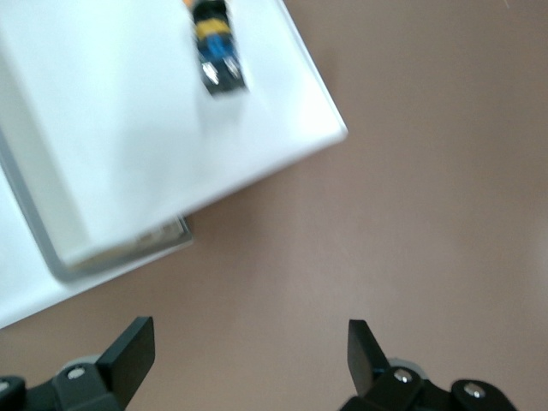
Input: Between the surface at (167, 180) and the surface at (97, 294), which is further from where the shot was taken?
Output: the surface at (97, 294)
Input: Need depth of the surface at (181, 247) from the camera. Use m.
Output: about 0.484 metres
Input: Roughly how far is the surface at (452, 20) from the surface at (181, 247) in the actual scene? Use m.
Output: about 0.501 metres
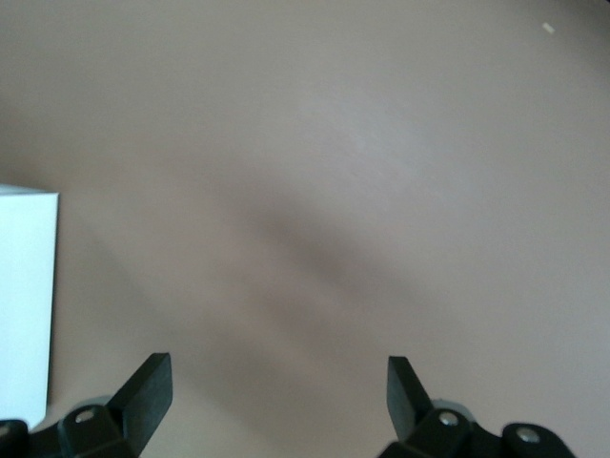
Input: Need depth of the surface at (197, 187) from the camera. Use m.
Output: about 0.501 metres
Input: Roughly how far is the surface at (556, 173) from the surface at (115, 72) in the actual scene? Use m.
Output: about 0.583 metres
